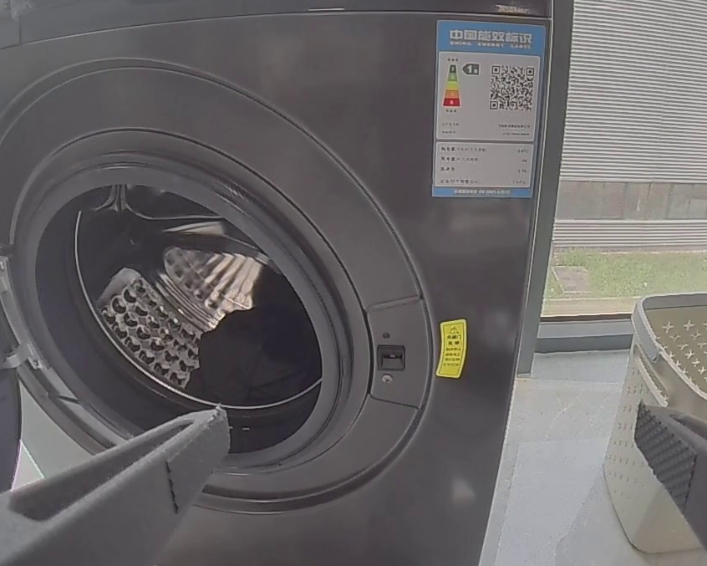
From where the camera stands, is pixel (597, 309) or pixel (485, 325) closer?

Pixel (485, 325)

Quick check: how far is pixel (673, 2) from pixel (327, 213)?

93.3 centimeters

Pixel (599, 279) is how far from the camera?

98.8 centimeters

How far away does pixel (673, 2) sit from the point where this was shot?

63.5 centimeters

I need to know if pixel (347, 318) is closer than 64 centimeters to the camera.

Yep

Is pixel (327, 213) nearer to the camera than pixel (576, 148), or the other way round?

Pixel (327, 213)

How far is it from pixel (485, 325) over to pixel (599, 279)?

84.9 centimeters

